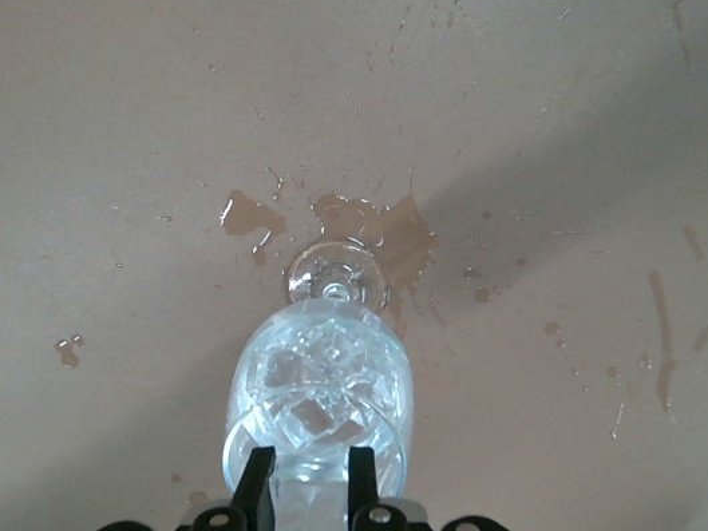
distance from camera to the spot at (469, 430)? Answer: approximately 39.2 centimeters
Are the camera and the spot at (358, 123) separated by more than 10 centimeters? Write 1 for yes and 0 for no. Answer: 1
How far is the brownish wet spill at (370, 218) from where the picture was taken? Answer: approximately 34.9 centimeters
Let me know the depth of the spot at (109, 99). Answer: approximately 33.0 centimeters
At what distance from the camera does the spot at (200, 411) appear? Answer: approximately 39.2 centimeters
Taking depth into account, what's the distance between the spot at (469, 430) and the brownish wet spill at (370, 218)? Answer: approximately 18.0 centimeters
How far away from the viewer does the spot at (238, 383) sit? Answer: approximately 18.4 centimeters
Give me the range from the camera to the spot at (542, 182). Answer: approximately 34.0 centimeters
